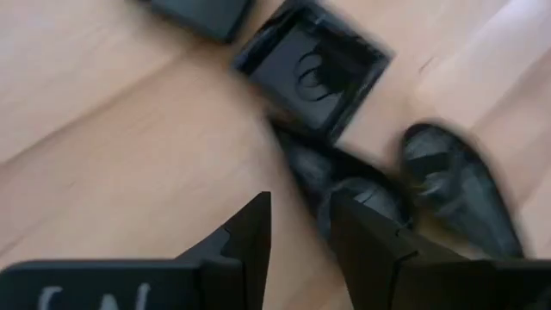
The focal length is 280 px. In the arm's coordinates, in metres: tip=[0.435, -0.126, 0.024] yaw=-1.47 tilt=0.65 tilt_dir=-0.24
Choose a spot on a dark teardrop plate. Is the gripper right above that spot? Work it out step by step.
Dark teardrop plate: at (344, 184)
Going straight down, the gripper lands at: (287, 210)
Error right in the picture ≈ 0.023 m
Error up in the picture ≈ 0.011 m
Picture right, in the arm's axes = (cos(yaw), sin(yaw)) = (cos(-1.47), sin(-1.47)) = (0.101, -0.995)
Picture up, in the arm's axes = (-sin(yaw), cos(yaw)) = (0.995, 0.101)
Move = error right * picture right + error up * picture up = 0.023 * (0.101, -0.995) + 0.011 * (0.995, 0.101) = (0.013, -0.022) m
New position = tip + move = (0.435, -0.126) + (0.013, -0.022) = (0.448, -0.148) m
Distance to move = sqrt(0.013^2 + (-0.022)^2) = 0.026 m
Lined up (within 0.02 m)? 0.026 >= 0.02, so no
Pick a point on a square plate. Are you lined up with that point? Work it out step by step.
Square plate: at (310, 69)
Going straight down, the gripper lands at: (287, 210)
Error right in the picture ≈ 0.010 m
Error up in the picture ≈ 0.069 m
Picture right, in the arm's axes = (cos(yaw), sin(yaw)) = (cos(-1.47), sin(-1.47)) = (0.101, -0.995)
Picture up, in the arm's axes = (-sin(yaw), cos(yaw)) = (0.995, 0.101)
Move = error right * picture right + error up * picture up = 0.010 * (0.101, -0.995) + 0.069 * (0.995, 0.101) = (0.070, -0.003) m
New position = tip + move = (0.435, -0.126) + (0.070, -0.003) = (0.505, -0.129) m
Distance to move = sqrt(0.070^2 + (-0.003)^2) = 0.070 m
Lined up (within 0.02 m)? 0.070 >= 0.02, so no
